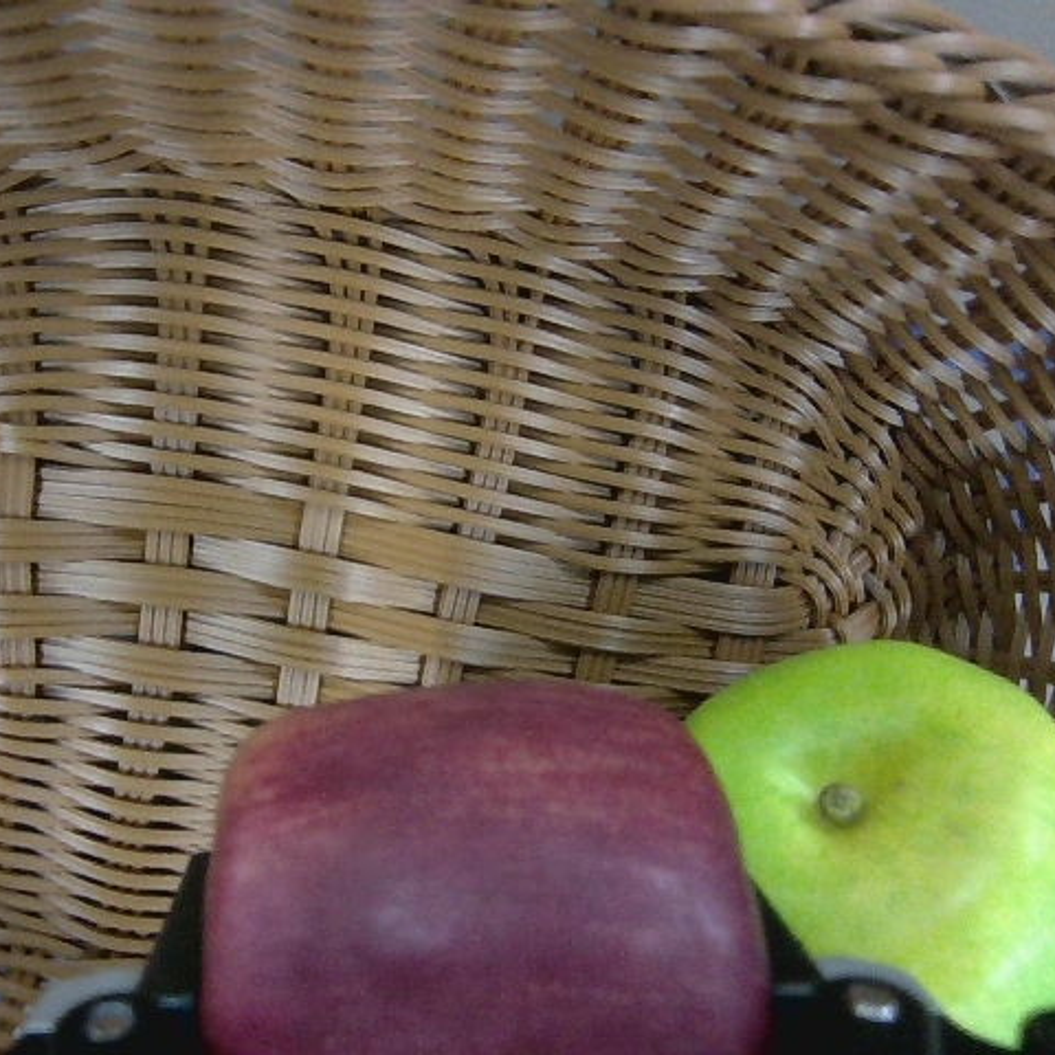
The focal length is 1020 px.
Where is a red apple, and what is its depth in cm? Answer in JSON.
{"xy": [482, 869], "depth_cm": 13.2}
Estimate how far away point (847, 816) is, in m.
0.189
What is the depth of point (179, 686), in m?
0.221
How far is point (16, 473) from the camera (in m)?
0.210
